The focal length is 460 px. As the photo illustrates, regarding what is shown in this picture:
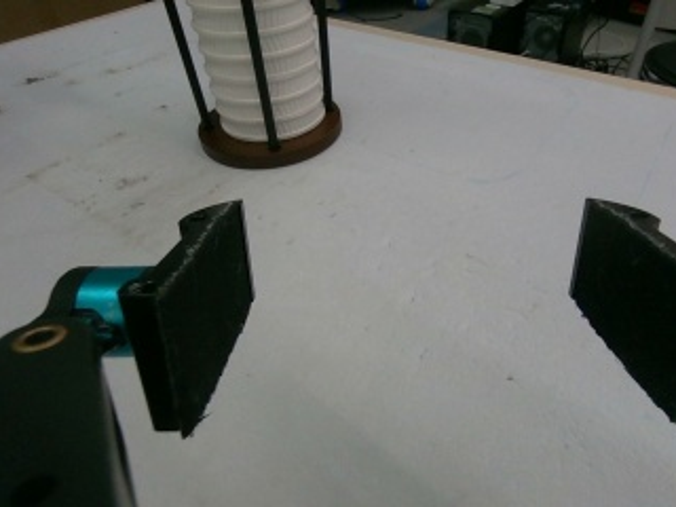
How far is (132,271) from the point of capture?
0.09 m

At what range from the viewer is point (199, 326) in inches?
3.33

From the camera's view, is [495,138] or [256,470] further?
[495,138]

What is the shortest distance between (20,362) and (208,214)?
45 millimetres

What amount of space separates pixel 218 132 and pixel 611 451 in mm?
305

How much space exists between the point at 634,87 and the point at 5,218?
0.48m

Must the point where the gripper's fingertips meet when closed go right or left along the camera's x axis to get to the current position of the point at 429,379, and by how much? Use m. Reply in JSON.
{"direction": "right", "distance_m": 0.020}

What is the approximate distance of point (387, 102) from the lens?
382 mm

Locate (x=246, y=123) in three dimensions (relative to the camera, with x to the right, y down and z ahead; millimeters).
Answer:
(-61, -88, 316)

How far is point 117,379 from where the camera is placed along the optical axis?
20.5cm

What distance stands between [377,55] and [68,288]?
438mm

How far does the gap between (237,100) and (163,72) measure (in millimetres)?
207

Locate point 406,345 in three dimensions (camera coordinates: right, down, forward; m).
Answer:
(0.031, 0.041, 0.203)

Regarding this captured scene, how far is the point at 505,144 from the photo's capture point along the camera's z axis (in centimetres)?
31.9

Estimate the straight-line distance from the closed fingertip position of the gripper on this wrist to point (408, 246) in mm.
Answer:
142

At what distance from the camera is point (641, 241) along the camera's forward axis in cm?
8.3

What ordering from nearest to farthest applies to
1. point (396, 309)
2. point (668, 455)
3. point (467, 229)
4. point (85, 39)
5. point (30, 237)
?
point (668, 455) → point (396, 309) → point (467, 229) → point (30, 237) → point (85, 39)

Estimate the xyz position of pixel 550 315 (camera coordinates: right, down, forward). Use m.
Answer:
(0.099, 0.029, 0.207)

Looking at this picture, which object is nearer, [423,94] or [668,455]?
[668,455]

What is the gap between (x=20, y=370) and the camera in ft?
0.21

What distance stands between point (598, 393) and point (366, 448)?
0.315ft

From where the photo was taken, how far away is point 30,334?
71 mm

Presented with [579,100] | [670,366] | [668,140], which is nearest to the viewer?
[670,366]

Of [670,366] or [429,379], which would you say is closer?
[670,366]

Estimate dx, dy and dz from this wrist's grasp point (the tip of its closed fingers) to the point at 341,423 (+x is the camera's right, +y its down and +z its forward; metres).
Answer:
(-0.017, 0.060, 0.069)

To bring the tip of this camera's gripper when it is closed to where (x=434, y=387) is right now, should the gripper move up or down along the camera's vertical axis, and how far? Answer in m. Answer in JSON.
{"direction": "down", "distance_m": 0.049}

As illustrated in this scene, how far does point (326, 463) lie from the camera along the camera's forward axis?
16.9cm
